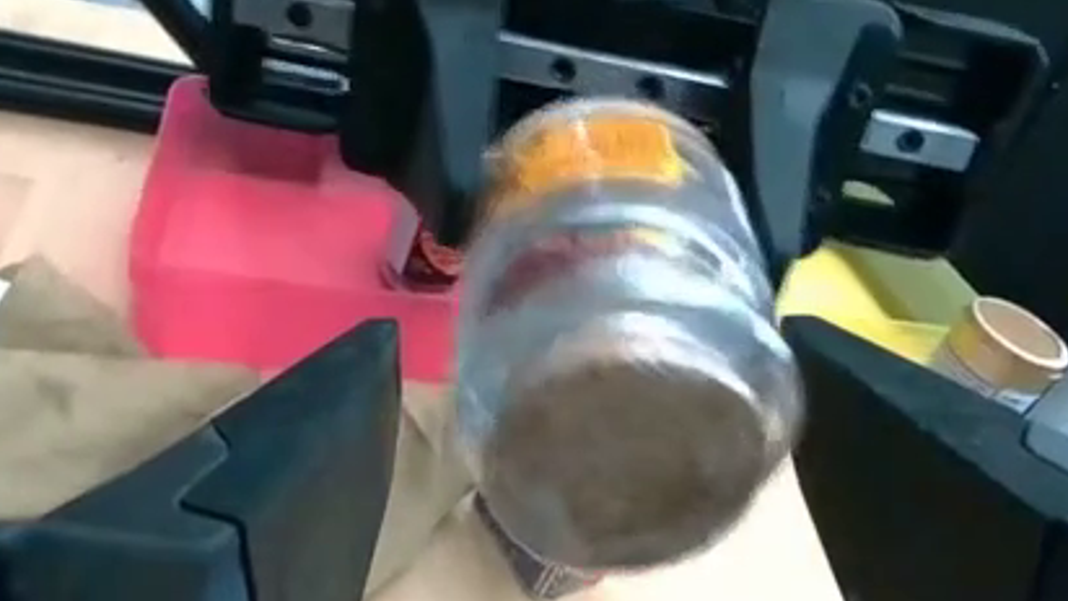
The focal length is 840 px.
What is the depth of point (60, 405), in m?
0.352
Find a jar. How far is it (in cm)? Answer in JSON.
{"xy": [623, 366], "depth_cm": 8.2}
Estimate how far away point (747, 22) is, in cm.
18.5
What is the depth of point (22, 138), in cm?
53.0
